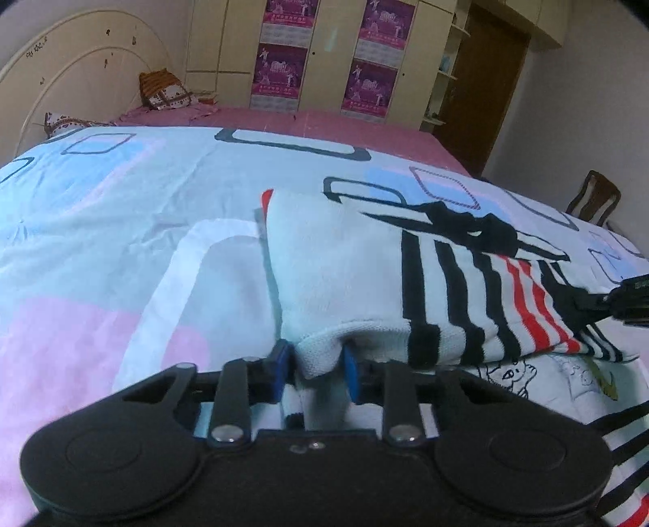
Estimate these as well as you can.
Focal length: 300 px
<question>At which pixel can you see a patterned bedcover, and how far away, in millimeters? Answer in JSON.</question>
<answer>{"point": [102, 243], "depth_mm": 195}</answer>
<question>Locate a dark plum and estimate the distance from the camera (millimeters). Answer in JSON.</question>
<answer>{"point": null, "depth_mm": null}</answer>
